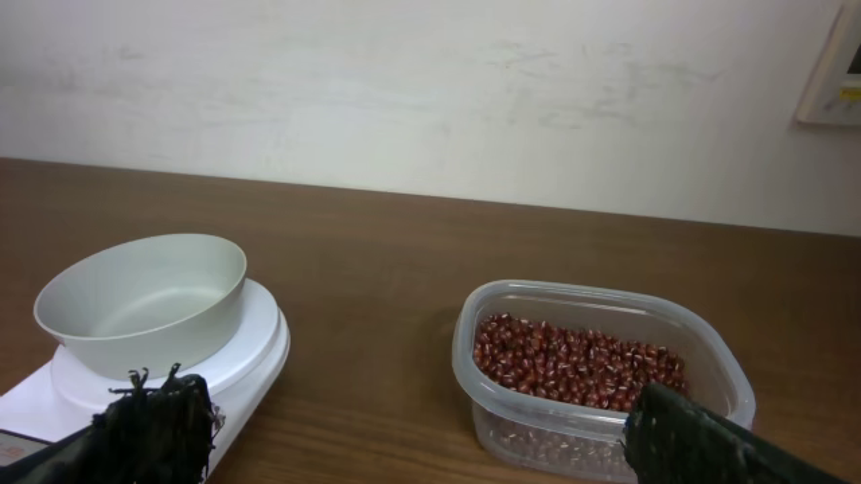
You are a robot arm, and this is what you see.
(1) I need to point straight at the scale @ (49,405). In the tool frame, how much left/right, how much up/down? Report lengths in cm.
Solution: Left 23.5cm / down 13.3cm.
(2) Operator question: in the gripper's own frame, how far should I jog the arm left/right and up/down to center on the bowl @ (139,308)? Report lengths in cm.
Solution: Left 21.6cm / down 10.9cm.
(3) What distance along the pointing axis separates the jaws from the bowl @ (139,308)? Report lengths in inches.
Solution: 7.9in.
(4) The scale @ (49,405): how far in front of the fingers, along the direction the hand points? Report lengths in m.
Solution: 0.129m.
